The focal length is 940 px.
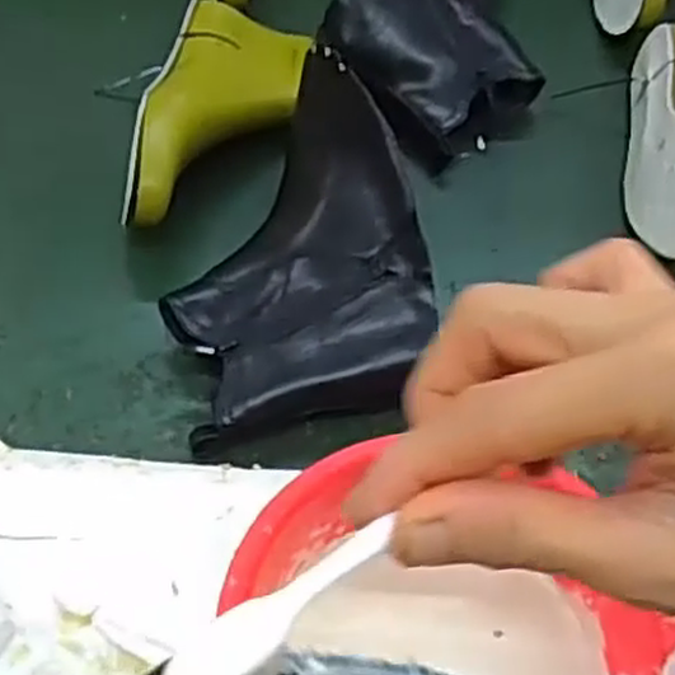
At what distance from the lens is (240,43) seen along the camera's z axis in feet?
2.31

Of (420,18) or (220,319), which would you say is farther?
(420,18)

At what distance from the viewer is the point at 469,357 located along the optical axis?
25.4cm

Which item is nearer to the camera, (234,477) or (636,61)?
(234,477)

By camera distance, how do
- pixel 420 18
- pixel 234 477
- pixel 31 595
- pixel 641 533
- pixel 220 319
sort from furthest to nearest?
pixel 420 18 > pixel 220 319 > pixel 234 477 > pixel 31 595 > pixel 641 533

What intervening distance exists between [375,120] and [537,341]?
1.214 ft

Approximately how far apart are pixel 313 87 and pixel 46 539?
1.094ft

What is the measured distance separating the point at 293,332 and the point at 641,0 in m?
0.43

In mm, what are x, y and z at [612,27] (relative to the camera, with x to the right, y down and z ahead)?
(227, -258, 798)

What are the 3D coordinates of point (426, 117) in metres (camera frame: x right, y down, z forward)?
(0.065, -0.162, 0.699)

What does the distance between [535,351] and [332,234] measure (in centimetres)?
36.2

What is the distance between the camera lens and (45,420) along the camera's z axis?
568mm

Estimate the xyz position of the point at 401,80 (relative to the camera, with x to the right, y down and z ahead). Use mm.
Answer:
(48, -194, 714)

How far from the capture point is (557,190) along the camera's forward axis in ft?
2.34

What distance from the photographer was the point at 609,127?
74.3 centimetres

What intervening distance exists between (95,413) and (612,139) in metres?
0.44

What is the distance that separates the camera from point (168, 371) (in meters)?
0.59

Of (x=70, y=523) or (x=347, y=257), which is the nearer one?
(x=70, y=523)

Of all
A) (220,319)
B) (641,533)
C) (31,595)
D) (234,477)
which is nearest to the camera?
(641,533)

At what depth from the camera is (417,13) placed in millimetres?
715

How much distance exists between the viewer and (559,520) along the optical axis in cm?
22.8

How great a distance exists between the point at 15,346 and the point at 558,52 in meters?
0.49

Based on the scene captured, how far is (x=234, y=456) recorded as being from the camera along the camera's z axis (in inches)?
21.31
